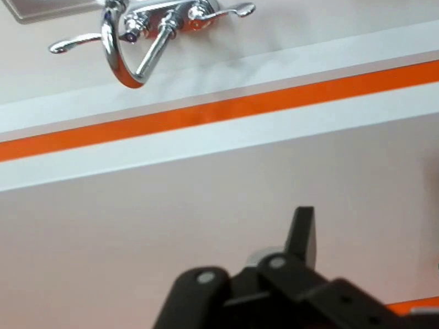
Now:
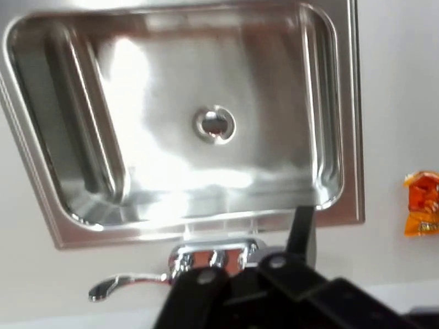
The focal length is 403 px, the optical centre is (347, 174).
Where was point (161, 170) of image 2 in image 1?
out of view
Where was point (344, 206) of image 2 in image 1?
out of view
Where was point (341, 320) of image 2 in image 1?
on the gripper
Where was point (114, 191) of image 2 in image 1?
out of view
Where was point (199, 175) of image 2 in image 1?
out of view
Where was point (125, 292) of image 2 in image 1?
[99, 64]
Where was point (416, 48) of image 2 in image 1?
out of view
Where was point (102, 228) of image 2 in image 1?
out of view
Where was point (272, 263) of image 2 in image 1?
on the gripper
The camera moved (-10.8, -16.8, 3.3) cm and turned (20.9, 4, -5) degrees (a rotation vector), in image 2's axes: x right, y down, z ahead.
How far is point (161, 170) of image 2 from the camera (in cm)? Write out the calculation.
In image 1: out of view, so can't triangulate
Depth by eye ≈ 70.2 cm
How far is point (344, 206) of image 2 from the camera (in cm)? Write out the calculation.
In image 1: out of view, so can't triangulate
Depth by eye ≈ 64.5 cm
